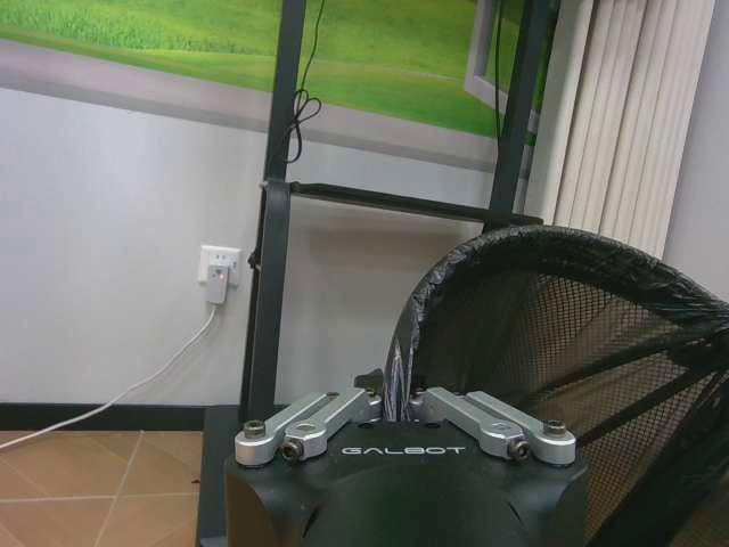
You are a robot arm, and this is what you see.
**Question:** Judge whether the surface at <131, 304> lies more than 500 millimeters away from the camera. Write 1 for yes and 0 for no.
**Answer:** 1

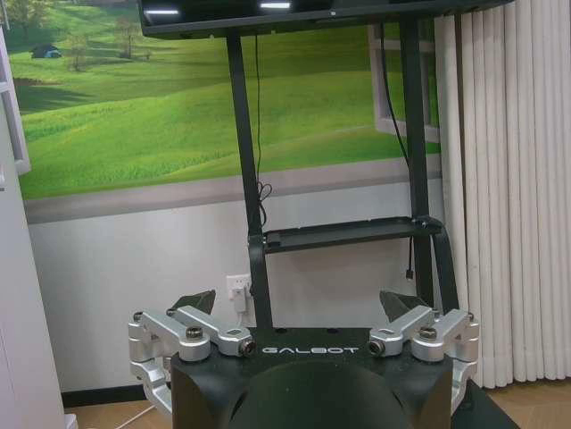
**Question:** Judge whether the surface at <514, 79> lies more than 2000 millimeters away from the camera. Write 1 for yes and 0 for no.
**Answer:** 0

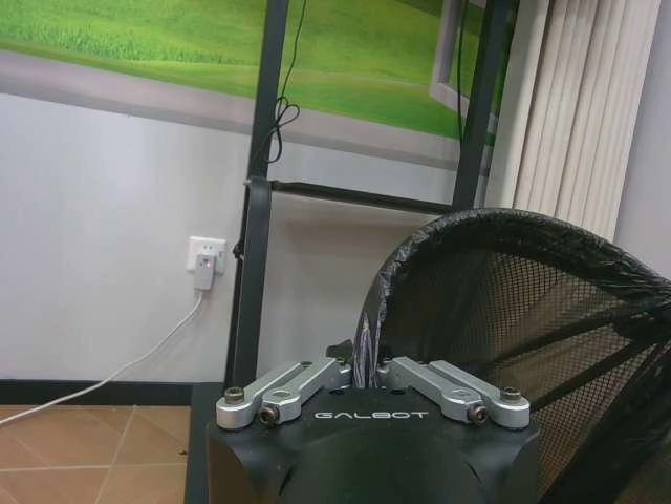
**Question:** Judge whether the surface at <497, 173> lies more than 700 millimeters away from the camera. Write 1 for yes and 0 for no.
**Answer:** 1

